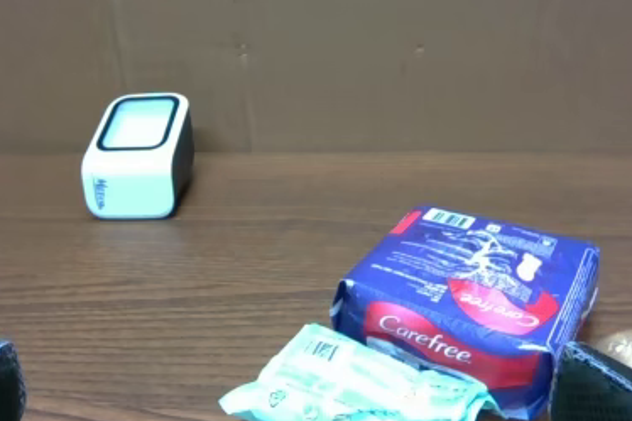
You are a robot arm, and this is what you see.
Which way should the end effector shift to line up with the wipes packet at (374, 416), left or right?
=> Right
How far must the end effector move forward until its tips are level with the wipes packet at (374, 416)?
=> 12 cm
